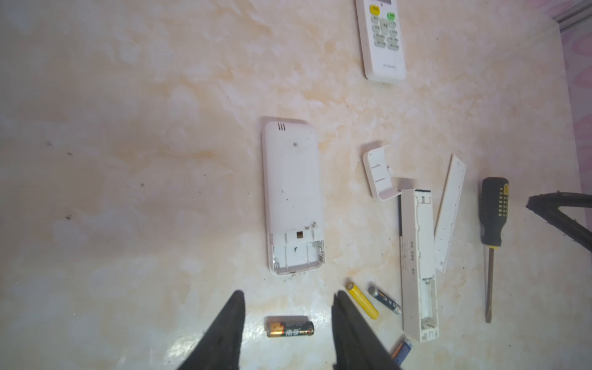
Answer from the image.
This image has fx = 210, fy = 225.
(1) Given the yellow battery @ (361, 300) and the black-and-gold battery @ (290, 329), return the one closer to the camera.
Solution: The black-and-gold battery is the nearer one.
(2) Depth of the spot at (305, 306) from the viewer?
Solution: Roughly 19.6 cm from the viewpoint.
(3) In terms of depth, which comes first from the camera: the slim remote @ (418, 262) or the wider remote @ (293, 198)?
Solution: Going with the wider remote.
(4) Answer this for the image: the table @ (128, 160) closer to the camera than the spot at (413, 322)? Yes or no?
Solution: yes
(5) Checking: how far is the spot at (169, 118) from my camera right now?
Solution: 16.9 cm from the camera.
